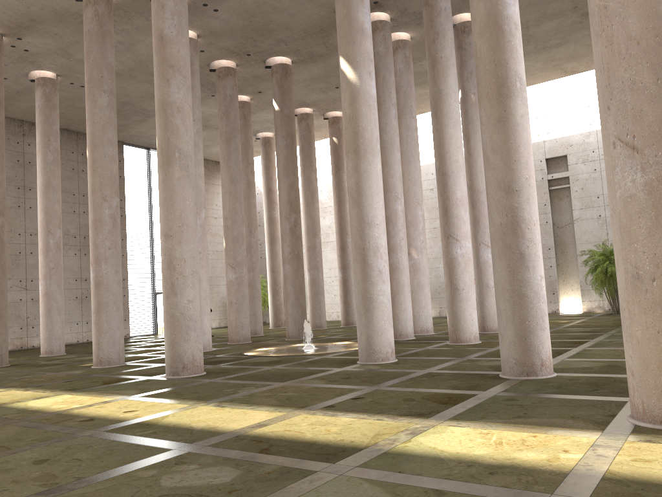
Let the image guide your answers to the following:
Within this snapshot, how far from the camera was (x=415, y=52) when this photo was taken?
21787 millimetres

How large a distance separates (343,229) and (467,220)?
12.7 m

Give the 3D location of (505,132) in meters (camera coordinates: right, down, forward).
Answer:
(2.83, -1.87, 9.28)

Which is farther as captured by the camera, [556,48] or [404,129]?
[556,48]

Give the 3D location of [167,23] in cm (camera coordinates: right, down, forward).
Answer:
(-357, -492, 1255)

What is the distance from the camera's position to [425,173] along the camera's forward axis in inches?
1218

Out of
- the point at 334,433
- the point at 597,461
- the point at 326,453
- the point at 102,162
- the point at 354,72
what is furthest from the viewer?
the point at 102,162

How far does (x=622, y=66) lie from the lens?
585 centimetres

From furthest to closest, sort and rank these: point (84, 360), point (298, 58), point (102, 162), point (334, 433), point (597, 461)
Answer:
point (298, 58) > point (84, 360) > point (102, 162) > point (334, 433) > point (597, 461)

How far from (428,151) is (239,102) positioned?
10942 millimetres

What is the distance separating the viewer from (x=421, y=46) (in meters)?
21.4

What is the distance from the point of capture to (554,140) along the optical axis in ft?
89.1

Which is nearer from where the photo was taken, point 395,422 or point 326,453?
point 326,453

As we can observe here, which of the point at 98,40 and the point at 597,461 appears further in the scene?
the point at 98,40

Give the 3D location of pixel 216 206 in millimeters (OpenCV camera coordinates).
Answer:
(-7191, -2669, 36133)

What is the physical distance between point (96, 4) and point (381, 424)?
14.7m

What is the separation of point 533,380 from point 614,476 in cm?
463

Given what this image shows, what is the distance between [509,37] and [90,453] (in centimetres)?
853

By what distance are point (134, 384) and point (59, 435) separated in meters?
4.45

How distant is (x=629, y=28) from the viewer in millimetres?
5820

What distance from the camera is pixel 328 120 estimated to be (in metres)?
28.5

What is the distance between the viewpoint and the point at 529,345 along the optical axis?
8984mm

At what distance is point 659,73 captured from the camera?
572cm
